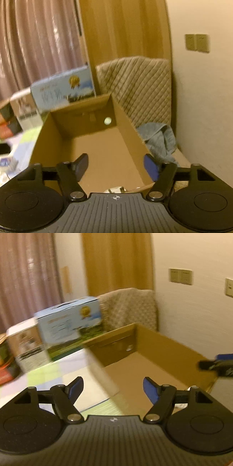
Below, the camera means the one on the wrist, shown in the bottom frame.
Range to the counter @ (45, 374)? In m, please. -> Around 0.455 m.
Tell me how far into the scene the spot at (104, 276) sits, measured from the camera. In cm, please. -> Around 63.6 cm.
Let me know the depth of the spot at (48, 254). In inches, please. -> Around 38.0 in.
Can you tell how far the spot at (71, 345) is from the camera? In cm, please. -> Around 54.3 cm.
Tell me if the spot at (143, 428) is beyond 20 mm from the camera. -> Yes.
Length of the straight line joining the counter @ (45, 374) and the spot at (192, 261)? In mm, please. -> Around 914 mm.
